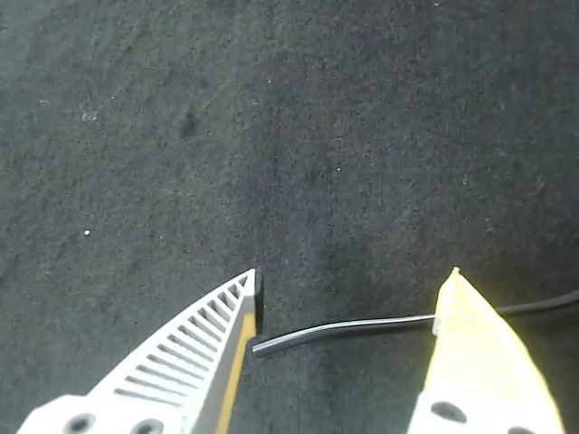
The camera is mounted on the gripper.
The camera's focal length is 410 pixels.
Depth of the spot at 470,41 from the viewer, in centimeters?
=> 15.6 centimeters, roughly.
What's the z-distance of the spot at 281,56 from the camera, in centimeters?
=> Close to 17.3 centimeters.
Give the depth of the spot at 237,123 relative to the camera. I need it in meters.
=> The depth is 0.172 meters.
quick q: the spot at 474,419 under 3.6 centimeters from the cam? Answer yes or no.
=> no
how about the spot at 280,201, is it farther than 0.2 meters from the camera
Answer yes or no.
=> no
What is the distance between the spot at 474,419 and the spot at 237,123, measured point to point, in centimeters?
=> Close to 13.4 centimeters.
